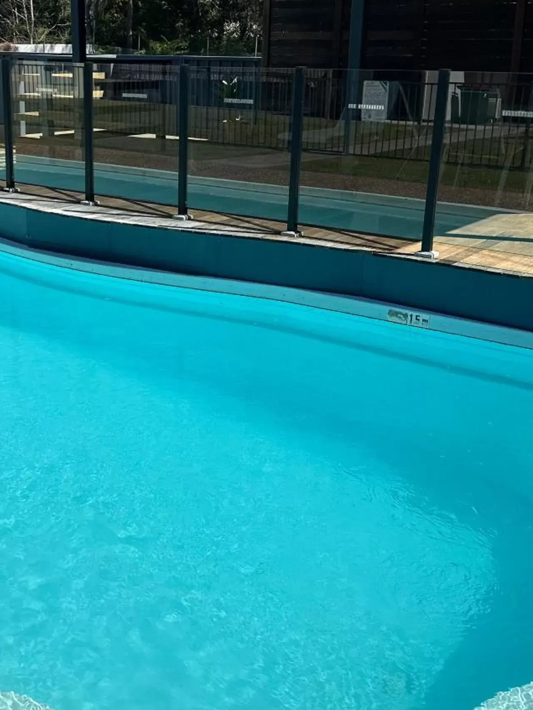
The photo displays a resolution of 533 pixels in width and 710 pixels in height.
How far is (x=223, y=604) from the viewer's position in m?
4.10

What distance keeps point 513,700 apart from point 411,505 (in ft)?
4.89

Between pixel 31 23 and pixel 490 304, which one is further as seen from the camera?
pixel 31 23

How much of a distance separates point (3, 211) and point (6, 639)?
673 cm

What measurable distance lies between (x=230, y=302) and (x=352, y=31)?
176 inches

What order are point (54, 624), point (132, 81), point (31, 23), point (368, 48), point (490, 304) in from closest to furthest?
point (54, 624)
point (490, 304)
point (132, 81)
point (368, 48)
point (31, 23)

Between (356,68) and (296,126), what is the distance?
109 inches

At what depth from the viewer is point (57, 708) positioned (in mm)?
3425

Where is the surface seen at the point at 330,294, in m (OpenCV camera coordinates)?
(0.54, -0.53, 7.53)

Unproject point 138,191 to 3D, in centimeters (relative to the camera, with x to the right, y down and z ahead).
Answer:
(-132, -170, 881)

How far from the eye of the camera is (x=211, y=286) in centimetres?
801

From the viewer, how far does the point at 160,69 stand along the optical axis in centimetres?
809

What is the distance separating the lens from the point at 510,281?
6.71 m

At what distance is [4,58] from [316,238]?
4114 millimetres

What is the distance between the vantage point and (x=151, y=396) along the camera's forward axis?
6.35m

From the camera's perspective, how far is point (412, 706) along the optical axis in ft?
11.7

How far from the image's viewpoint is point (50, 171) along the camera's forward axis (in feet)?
31.0

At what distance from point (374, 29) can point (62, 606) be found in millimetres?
14018

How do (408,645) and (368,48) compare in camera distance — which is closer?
(408,645)

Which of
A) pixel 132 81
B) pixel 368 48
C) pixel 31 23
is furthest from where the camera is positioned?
pixel 31 23

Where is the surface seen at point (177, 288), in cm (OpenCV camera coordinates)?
(-84, -63, 817)

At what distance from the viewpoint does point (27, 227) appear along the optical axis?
30.5 feet

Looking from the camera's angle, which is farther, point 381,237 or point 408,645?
point 381,237
